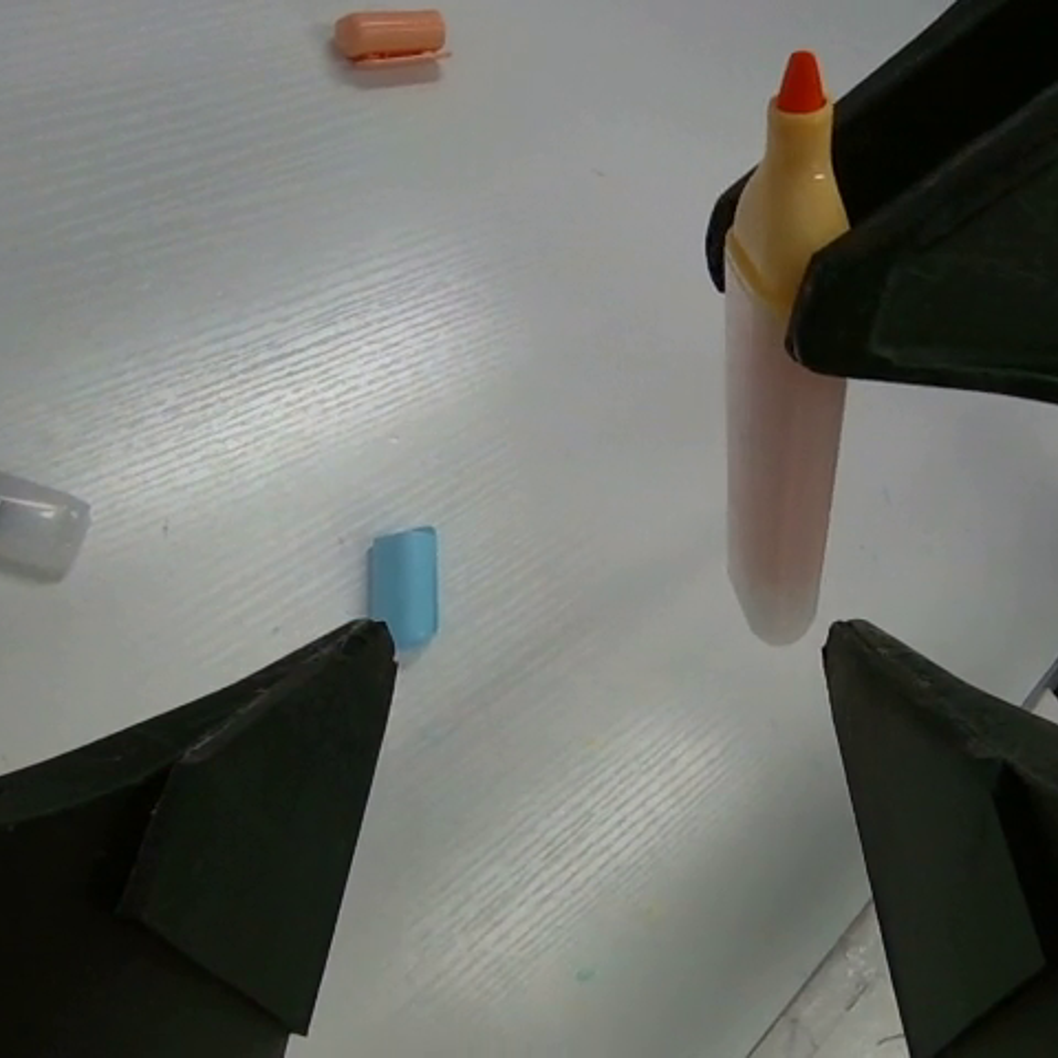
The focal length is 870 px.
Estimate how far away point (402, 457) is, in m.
0.323
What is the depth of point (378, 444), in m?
0.320
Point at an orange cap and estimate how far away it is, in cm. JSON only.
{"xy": [373, 38], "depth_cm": 33.6}
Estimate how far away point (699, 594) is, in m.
0.379
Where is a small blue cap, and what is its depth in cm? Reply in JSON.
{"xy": [402, 556], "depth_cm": 30.0}
